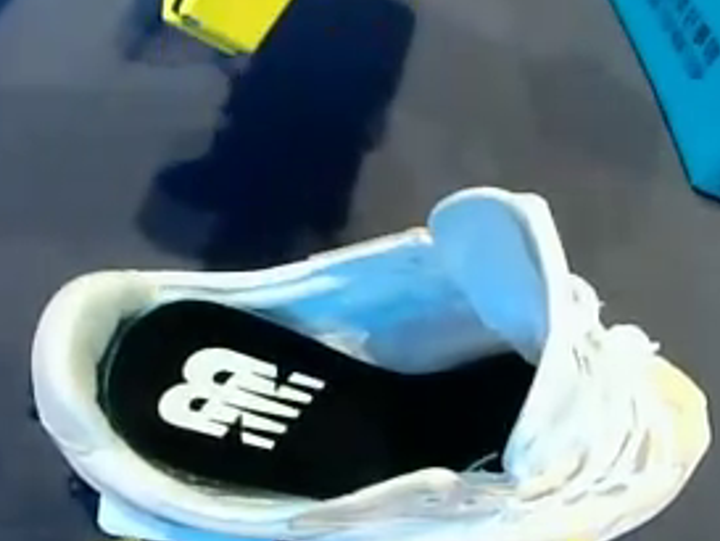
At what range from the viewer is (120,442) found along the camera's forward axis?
5.63 inches

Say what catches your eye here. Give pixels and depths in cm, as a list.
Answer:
- black insole [315, 407]: 19.8 cm

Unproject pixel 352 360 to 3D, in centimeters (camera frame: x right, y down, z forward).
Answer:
(-0.3, 3.3, 20.6)

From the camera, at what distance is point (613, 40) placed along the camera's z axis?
477 mm

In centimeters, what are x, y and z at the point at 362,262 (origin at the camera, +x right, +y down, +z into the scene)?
(0.1, -0.2, 17.2)

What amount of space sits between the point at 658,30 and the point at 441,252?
1.462 ft

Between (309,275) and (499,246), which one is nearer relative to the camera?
(499,246)

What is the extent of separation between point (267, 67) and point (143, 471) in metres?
0.29

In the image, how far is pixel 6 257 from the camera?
26.1 centimetres

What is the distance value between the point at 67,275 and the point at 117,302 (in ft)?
0.45

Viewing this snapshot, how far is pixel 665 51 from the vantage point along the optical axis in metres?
0.43

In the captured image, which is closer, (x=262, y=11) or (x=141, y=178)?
(x=262, y=11)

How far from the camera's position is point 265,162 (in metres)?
0.32

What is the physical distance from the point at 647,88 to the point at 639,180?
0.14 metres

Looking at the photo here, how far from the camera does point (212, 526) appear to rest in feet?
0.47

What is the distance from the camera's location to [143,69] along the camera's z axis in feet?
1.13

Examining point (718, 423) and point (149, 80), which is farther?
point (149, 80)

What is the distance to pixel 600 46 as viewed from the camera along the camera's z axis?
0.46 meters
